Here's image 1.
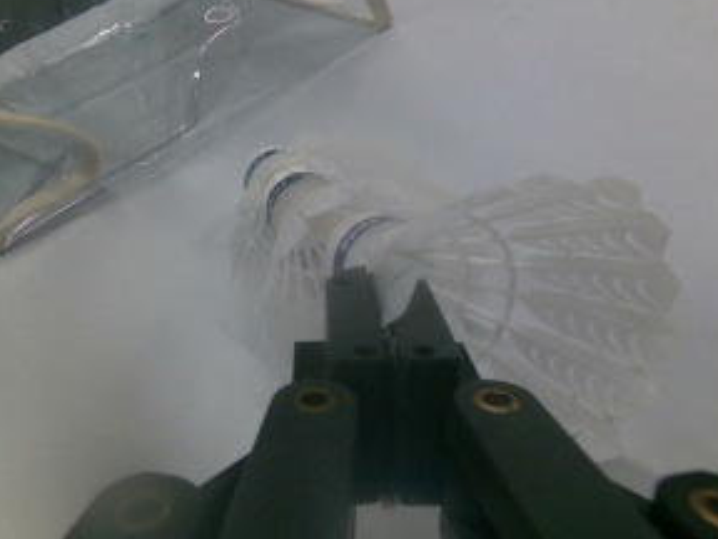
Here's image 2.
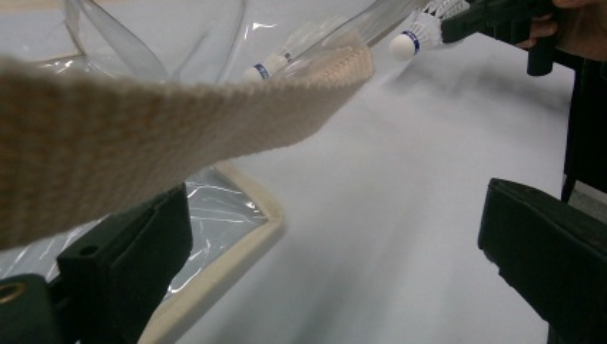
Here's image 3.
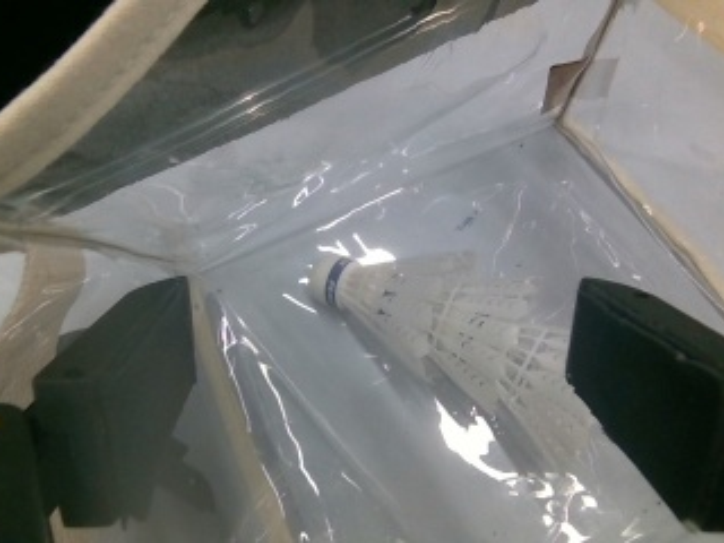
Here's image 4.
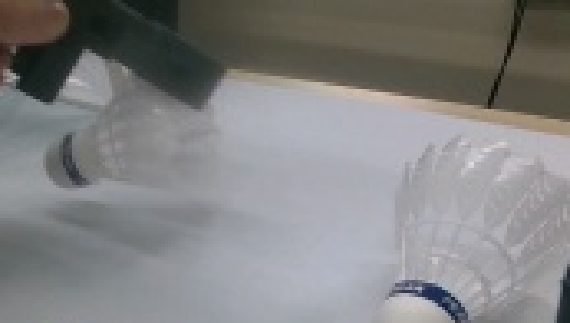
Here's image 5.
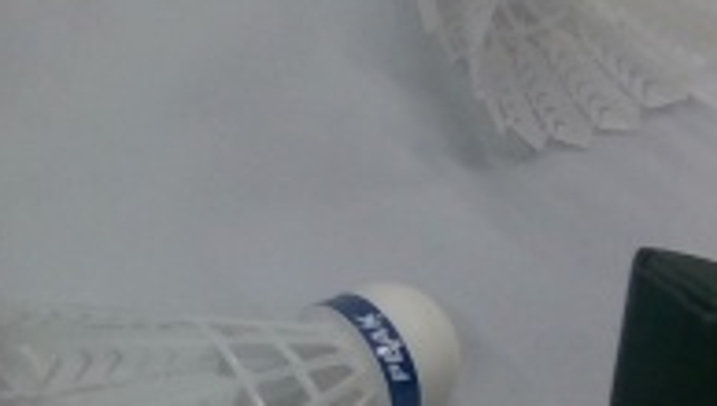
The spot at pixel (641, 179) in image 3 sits 11 inches from the camera.
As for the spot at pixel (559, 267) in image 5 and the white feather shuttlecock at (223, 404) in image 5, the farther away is the spot at pixel (559, 267) in image 5.
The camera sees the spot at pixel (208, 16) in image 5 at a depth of 9 inches.
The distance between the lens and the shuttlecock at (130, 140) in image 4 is 12 inches.
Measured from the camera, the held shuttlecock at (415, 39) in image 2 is 12 inches away.
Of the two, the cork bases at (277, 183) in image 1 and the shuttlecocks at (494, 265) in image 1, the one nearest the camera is the shuttlecocks.
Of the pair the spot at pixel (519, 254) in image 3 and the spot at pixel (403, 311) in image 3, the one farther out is the spot at pixel (519, 254) in image 3.
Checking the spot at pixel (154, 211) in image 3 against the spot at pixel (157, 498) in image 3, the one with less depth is the spot at pixel (157, 498) in image 3.
